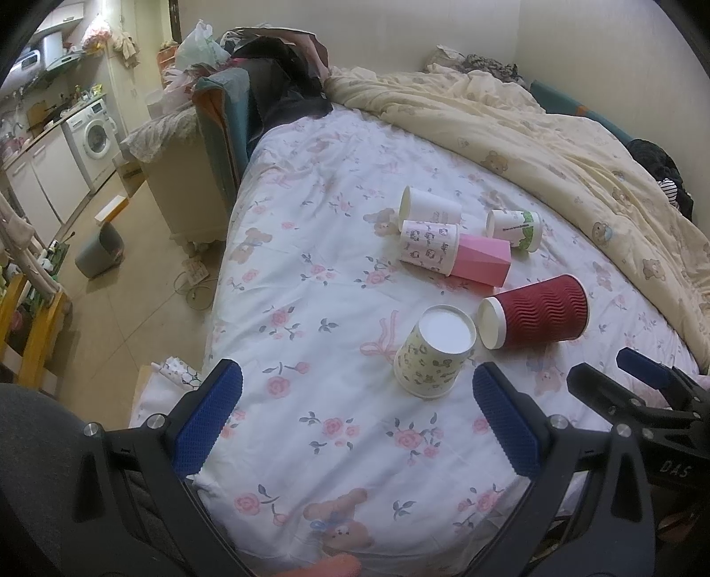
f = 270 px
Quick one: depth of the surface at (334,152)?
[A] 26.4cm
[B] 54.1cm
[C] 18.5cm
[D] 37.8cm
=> B
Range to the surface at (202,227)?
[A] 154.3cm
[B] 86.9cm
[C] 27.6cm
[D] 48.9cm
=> B
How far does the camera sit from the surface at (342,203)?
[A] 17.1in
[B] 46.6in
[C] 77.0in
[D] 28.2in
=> A
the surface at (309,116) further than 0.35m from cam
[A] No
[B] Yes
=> B
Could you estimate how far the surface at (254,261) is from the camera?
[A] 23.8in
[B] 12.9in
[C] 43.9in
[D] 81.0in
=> B
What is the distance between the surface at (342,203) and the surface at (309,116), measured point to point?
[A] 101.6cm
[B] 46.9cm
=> B
